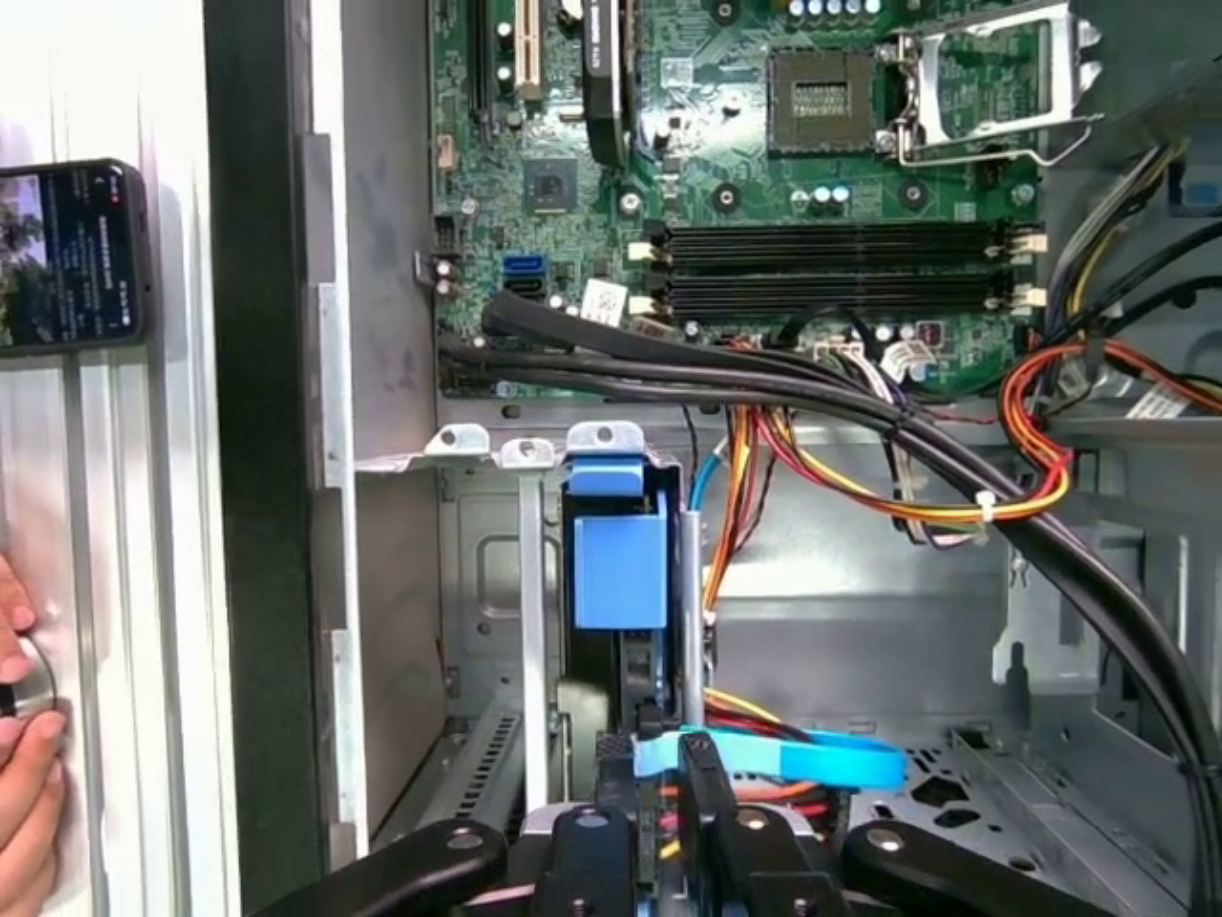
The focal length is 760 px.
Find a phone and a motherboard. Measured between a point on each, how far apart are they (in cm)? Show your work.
Phone: pixel (73, 218), depth ≈ 32.2 cm
Motherboard: pixel (676, 170), depth ≈ 30.5 cm
Gap in the image plane ≈ 25.9 cm
Depth gap = 32.2 - 30.5 = 1.7 cm
Distance = √(gap in the image plane² + depth gap²) = √(25.9² + 1.7²) = 26.0 cm
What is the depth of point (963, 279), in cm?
29.8
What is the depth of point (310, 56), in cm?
16.1
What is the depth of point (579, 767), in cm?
18.1
